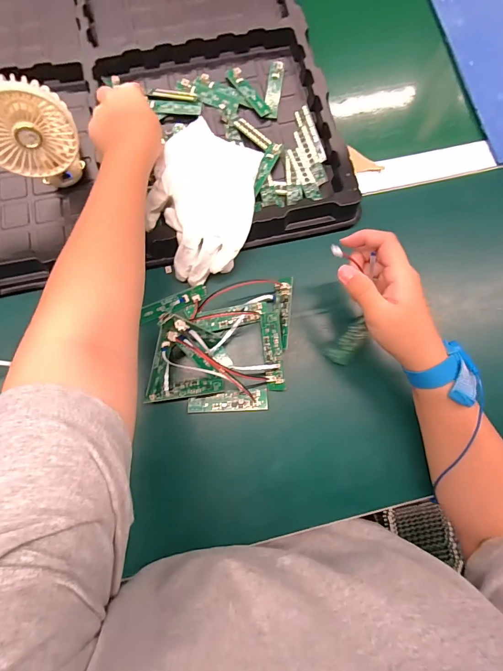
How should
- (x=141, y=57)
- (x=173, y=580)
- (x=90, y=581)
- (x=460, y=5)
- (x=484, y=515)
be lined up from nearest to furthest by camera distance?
(x=90, y=581), (x=173, y=580), (x=484, y=515), (x=141, y=57), (x=460, y=5)

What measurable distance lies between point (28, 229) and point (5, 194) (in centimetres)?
5.8

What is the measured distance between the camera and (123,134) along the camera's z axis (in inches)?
12.89

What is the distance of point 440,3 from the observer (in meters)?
0.489

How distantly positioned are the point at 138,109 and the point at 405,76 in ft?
3.658

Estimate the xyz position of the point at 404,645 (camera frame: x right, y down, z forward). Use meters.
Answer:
(0.096, 0.195, 0.217)

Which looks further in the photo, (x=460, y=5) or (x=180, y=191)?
(x=460, y=5)

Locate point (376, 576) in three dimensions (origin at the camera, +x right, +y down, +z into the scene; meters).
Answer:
(0.094, 0.181, 0.259)

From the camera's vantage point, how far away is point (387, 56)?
107.9 centimetres

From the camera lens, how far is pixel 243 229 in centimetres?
37.1

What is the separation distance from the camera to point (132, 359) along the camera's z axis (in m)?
0.264

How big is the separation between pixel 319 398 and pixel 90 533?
254mm

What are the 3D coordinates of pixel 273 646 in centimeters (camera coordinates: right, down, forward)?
(1.4, 19.4, 21.5)

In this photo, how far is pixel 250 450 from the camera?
37.0cm

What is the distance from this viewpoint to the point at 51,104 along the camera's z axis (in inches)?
12.87

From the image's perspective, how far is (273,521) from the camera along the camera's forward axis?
352mm

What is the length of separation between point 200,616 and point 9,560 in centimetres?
11.0

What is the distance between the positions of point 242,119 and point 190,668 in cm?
50.4

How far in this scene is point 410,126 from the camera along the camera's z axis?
3.658ft

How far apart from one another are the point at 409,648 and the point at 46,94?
1.720ft

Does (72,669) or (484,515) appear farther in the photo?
(484,515)

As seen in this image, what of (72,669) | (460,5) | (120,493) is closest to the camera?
(72,669)

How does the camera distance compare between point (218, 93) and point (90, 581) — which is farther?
point (218, 93)
